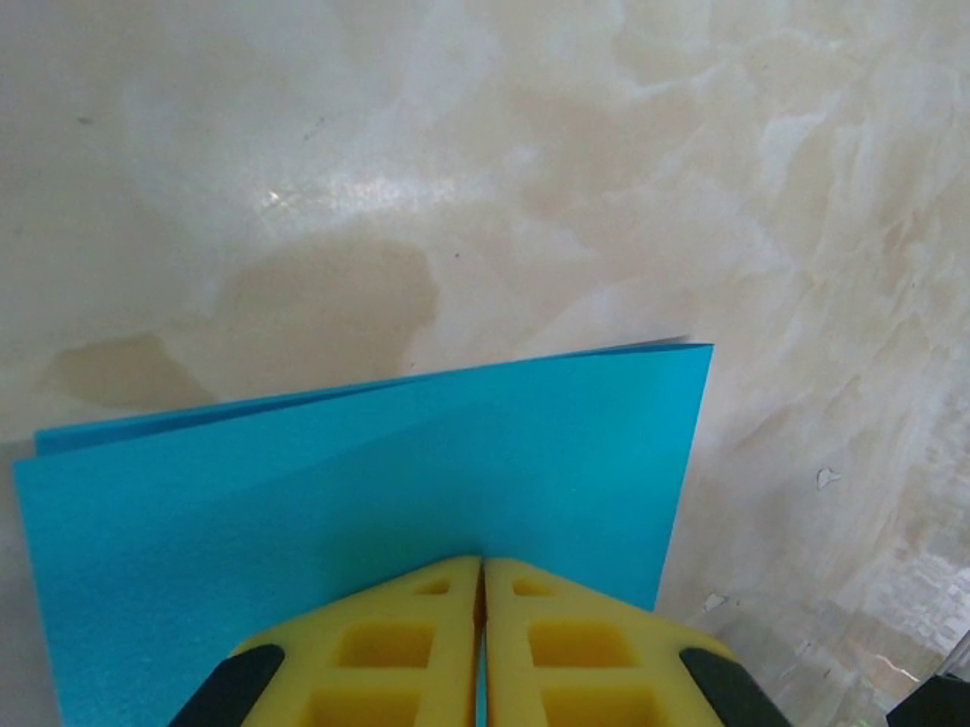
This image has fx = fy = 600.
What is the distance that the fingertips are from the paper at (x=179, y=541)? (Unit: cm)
about 4.7 cm
